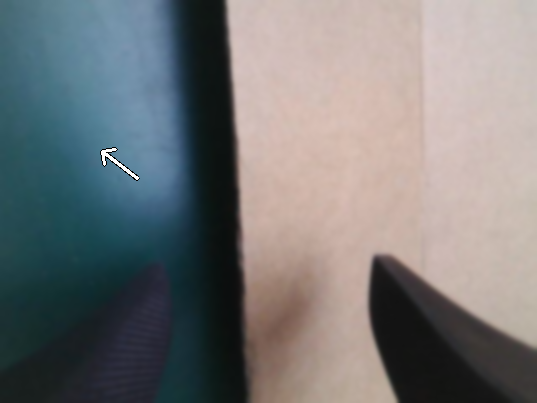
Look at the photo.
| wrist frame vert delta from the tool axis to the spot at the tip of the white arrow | Up: 32 mm. |
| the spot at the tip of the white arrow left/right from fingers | Left: 55 mm. |
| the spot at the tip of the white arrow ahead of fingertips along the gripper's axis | 32 mm. |
